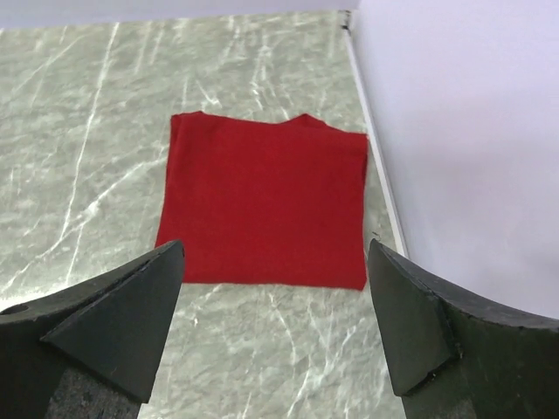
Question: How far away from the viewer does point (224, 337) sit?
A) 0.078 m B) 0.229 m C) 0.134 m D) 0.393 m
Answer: D

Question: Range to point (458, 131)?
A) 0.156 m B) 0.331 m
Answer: B

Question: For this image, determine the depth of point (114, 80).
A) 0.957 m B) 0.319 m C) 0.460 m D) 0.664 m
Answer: C

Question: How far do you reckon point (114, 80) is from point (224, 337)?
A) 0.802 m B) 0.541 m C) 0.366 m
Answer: C

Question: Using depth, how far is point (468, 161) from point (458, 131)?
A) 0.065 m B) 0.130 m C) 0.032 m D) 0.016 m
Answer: C

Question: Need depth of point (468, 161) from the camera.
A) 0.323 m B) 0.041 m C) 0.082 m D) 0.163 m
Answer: A

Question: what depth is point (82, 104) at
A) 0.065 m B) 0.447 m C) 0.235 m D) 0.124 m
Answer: B

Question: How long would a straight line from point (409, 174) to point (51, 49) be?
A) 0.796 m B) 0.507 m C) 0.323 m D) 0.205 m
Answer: B

